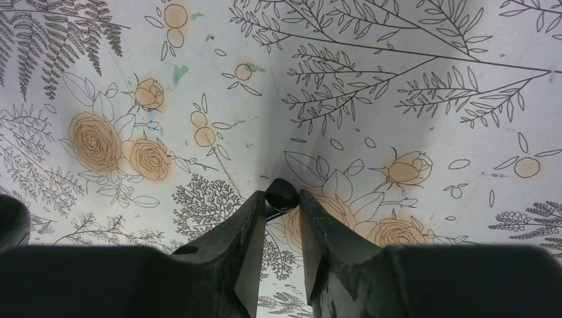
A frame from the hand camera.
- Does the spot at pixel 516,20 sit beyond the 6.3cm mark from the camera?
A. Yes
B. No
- A. Yes
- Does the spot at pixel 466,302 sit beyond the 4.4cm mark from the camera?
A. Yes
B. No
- B. No
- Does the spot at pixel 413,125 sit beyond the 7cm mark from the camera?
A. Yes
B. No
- A. Yes
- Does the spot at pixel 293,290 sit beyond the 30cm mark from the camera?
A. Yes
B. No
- B. No
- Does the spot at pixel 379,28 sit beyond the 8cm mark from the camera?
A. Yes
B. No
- A. Yes
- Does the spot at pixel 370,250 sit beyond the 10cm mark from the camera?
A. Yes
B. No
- B. No
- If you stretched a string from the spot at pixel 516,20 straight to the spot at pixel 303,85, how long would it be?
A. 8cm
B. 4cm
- A. 8cm
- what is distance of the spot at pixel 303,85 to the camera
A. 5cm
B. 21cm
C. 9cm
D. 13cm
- D. 13cm
